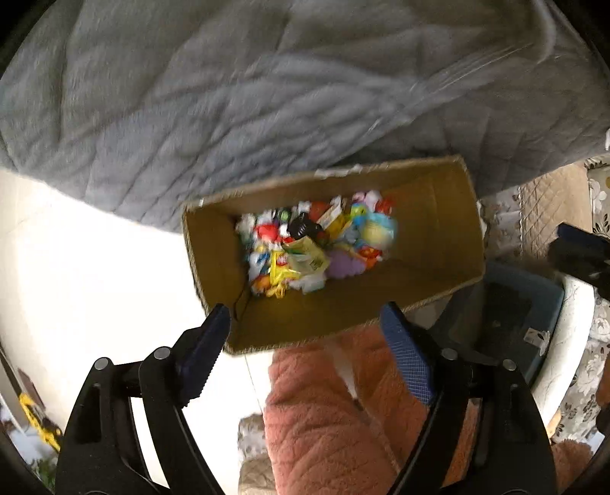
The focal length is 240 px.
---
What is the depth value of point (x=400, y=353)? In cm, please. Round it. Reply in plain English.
Roughly 9 centimeters.
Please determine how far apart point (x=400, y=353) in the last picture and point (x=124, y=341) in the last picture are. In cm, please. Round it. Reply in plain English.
About 88 centimeters apart.
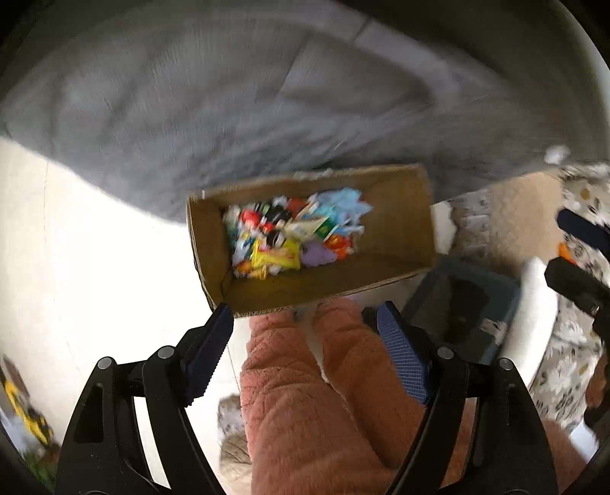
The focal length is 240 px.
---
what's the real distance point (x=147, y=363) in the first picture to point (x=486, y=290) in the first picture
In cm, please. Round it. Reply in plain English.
The distance is about 74 centimeters.
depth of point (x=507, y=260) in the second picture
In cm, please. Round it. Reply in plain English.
Its depth is about 57 centimeters.
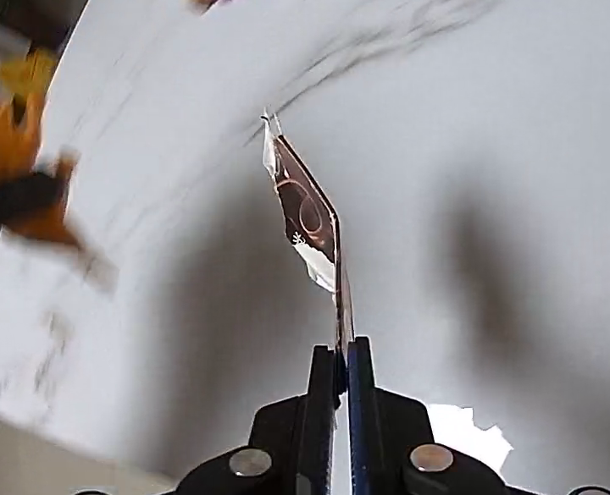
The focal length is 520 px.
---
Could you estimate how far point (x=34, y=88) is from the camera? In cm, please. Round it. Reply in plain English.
It's 239 centimeters away.
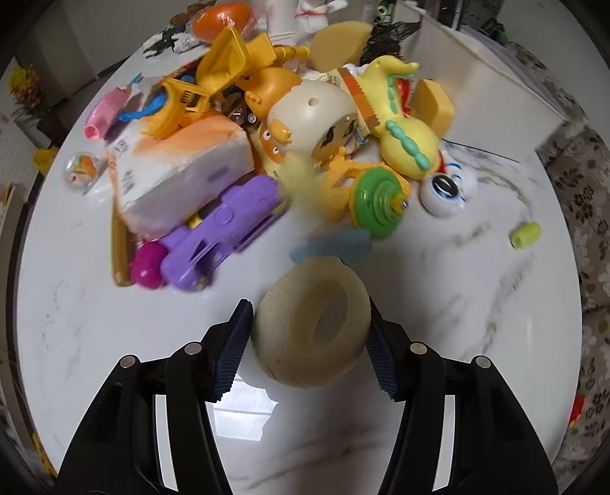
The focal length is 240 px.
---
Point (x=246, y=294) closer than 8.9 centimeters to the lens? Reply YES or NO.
NO
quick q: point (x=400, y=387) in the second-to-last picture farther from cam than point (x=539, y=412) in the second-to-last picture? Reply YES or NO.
YES
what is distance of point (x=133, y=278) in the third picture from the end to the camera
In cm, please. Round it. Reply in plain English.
Estimated at 61 centimeters.
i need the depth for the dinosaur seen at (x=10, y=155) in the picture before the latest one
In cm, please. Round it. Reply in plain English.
Close to 20 centimeters.
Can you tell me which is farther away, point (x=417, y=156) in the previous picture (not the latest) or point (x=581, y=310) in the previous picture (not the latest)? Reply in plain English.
That's point (x=417, y=156) in the previous picture (not the latest).
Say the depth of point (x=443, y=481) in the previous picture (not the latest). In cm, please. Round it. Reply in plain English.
7 centimeters, roughly.
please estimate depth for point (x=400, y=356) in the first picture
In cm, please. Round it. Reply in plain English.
Looks like 9 centimeters.
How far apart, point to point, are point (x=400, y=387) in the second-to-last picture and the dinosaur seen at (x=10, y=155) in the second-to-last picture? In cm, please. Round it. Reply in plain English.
Around 20 centimeters, point to point.
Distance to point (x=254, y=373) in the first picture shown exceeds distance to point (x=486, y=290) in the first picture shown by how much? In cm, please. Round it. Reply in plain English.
Point (x=254, y=373) in the first picture shown is 12 centimeters farther back.
